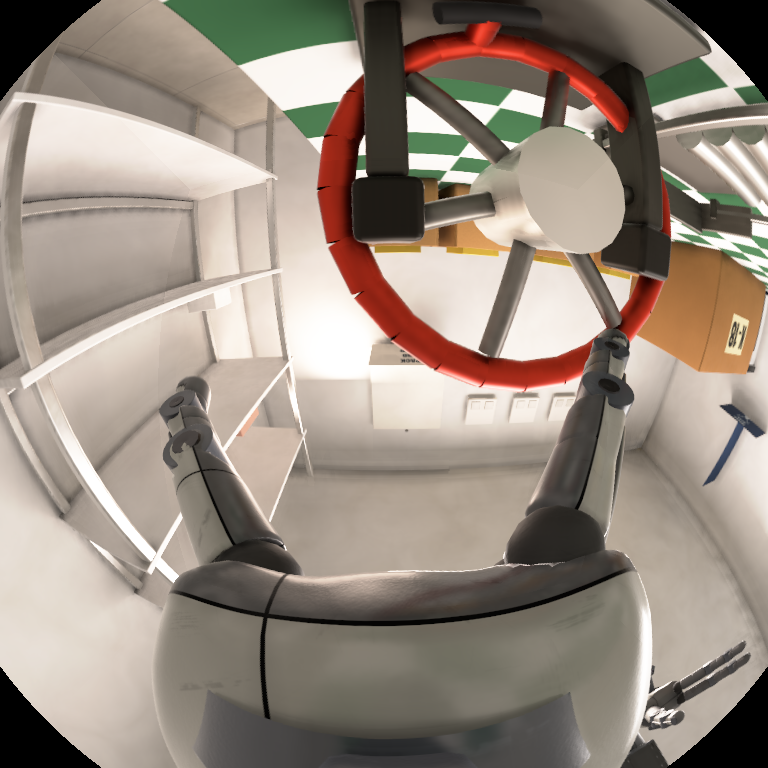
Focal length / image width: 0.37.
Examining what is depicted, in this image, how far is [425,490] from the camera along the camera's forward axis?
2.08 meters

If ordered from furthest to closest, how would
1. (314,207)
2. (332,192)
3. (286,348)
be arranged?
(314,207)
(286,348)
(332,192)

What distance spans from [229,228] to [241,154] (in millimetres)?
516

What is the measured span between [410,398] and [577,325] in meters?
1.31

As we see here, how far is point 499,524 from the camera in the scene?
172.6 cm

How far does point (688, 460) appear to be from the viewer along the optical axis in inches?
58.46

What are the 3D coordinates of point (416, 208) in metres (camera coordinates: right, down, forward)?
(0.016, -0.084, 0.120)

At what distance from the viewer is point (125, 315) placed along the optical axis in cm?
43.7

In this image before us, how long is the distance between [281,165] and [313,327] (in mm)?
1068

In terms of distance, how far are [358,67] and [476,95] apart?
0.14 metres

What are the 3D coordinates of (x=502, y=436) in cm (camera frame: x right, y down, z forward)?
(93.5, 41.4, 211.1)

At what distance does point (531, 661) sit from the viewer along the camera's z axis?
17 mm

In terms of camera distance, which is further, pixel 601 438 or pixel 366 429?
pixel 366 429

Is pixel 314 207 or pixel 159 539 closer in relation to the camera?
pixel 159 539

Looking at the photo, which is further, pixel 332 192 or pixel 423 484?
pixel 423 484

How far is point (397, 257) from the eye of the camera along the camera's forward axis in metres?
1.55

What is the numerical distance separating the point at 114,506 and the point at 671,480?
3.62 metres

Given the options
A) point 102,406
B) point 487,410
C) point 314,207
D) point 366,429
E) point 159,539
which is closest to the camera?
point 159,539

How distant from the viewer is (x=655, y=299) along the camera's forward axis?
141mm

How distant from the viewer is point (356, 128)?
0.11 metres

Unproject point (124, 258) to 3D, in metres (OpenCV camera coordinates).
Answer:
(-0.961, -0.465, 0.681)

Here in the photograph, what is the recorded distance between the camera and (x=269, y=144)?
2.902ft

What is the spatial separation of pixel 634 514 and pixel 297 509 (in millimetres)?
2688
